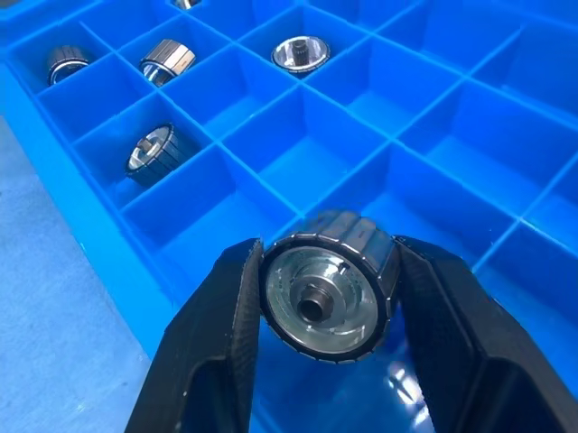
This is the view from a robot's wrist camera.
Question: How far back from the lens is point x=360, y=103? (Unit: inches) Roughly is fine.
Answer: 8 in

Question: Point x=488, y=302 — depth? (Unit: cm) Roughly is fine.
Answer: 6 cm

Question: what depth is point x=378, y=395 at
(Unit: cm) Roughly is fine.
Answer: 12 cm

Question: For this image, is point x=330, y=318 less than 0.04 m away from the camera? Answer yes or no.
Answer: No

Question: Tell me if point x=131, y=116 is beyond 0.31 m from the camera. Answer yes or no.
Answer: No

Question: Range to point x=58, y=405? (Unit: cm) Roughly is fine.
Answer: 15 cm

